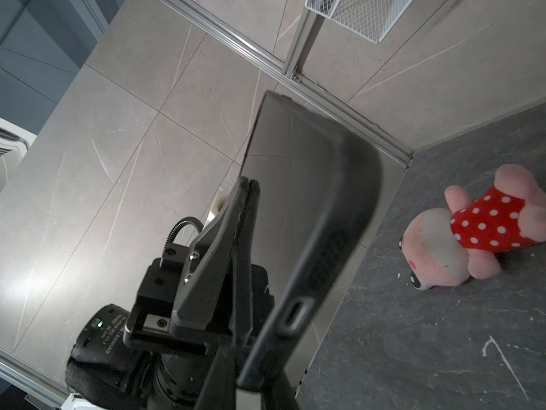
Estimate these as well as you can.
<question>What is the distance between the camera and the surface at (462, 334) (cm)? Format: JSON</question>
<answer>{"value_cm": 36.4}</answer>
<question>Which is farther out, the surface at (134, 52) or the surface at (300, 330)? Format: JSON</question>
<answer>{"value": "surface at (134, 52)"}</answer>
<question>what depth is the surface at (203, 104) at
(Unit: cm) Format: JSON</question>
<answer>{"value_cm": 71.5}</answer>
